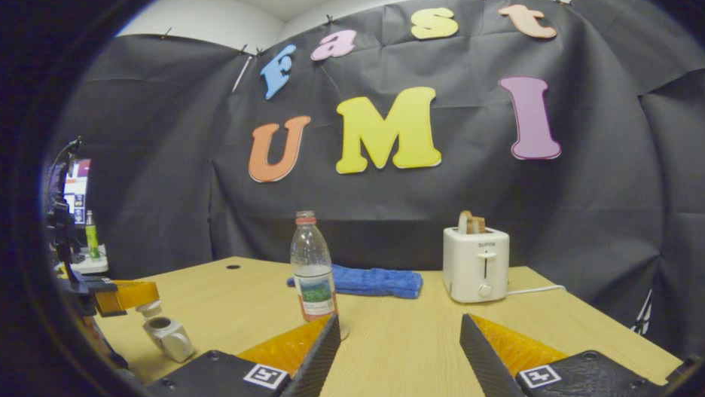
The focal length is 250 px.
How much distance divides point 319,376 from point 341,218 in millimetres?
709

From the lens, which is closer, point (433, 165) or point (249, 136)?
point (433, 165)

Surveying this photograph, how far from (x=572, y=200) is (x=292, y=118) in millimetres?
1090

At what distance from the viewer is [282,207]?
36.78 inches

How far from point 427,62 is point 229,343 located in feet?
3.48

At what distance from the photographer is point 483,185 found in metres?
0.59

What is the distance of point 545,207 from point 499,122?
12.00 inches

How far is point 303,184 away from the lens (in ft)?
2.96

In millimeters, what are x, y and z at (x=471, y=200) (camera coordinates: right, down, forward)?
(326, 4, 613)

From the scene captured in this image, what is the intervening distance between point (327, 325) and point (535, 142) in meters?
0.67

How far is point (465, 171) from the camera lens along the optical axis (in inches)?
24.30

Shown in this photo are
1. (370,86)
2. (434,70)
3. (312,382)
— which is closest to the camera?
(312,382)

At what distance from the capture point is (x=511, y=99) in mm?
544

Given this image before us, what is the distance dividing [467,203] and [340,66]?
0.85 m

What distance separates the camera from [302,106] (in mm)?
994

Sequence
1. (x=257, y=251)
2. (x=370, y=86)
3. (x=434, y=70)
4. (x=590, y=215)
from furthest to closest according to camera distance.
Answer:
(x=257, y=251)
(x=370, y=86)
(x=434, y=70)
(x=590, y=215)

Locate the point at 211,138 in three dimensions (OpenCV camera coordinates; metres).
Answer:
(-0.884, -0.413, 1.263)

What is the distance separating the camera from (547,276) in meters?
0.49

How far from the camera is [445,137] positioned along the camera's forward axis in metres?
0.66

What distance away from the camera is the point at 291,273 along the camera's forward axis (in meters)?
0.75

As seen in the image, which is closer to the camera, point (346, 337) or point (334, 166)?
point (346, 337)

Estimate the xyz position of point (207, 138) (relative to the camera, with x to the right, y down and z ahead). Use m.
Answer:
(-0.905, -0.418, 1.248)

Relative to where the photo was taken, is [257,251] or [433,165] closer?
[433,165]
